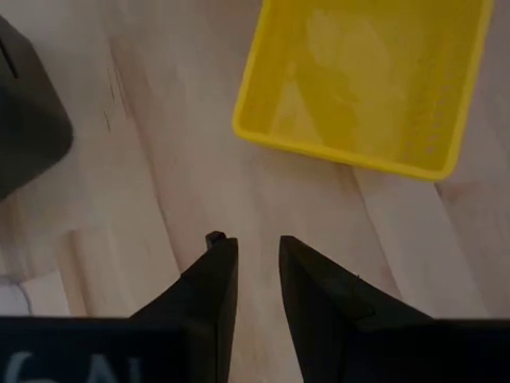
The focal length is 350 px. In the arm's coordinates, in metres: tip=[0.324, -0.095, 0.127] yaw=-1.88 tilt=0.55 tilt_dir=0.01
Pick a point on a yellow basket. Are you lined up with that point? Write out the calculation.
Yellow basket: at (360, 75)
Spot straight below the gripper: (284, 254)
Gap right in the image ≈ 0.057 m
Gap up in the image ≈ 0.124 m
Image right, in the arm's axes = (cos(yaw), sin(yaw)) = (cos(-1.88), sin(-1.88)) = (-0.304, -0.953)
Image up, in the arm's axes = (-sin(yaw), cos(yaw)) = (0.953, -0.304)
Move = gap right * image right + gap up * image up = 0.057 * (-0.304, -0.953) + 0.124 * (0.953, -0.304) = (0.101, -0.092) m
New position = tip + move = (0.324, -0.095) + (0.101, -0.092) = (0.425, -0.187) m
Length of the move = sqrt(0.101^2 + (-0.092)^2) = 0.137 m
Lined up (within 0.02 m)? 0.137 >= 0.02, so no
